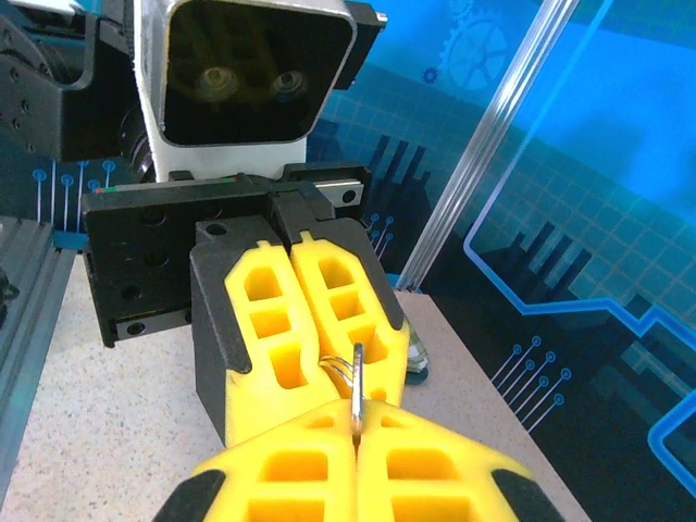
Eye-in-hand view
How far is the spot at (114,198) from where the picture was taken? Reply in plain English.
The depth is 116 mm.
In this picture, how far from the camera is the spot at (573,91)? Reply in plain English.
That's 734 mm.
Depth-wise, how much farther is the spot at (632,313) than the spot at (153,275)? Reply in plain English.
That's about 472 mm.
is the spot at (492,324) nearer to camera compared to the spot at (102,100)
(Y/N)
N
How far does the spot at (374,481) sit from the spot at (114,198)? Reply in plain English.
Straight line: 101 mm.
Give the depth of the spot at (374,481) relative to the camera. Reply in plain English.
60 mm or so.
